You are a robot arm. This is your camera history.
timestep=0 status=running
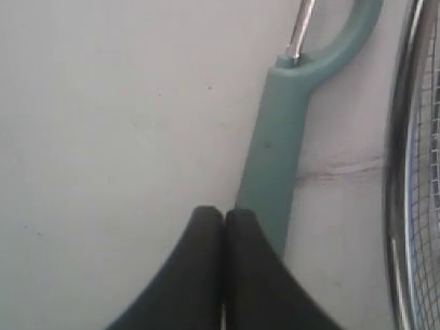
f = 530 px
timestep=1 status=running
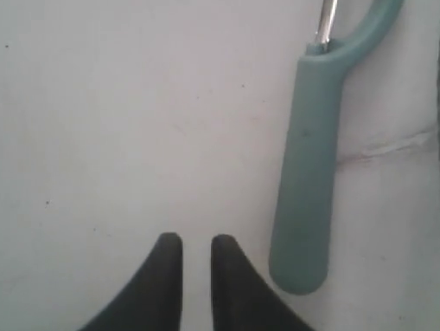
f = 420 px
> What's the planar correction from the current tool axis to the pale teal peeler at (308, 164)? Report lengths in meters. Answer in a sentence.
Shift it 0.042 m right and 0.013 m up.
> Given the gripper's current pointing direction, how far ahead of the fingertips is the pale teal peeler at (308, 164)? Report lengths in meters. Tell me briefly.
Approximately 0.050 m.
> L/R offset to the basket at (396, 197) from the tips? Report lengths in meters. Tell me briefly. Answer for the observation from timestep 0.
About 0.049 m right.
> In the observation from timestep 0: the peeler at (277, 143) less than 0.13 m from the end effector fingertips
Yes.
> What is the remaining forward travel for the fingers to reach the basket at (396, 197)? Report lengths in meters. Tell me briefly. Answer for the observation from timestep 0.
0.035 m ahead.
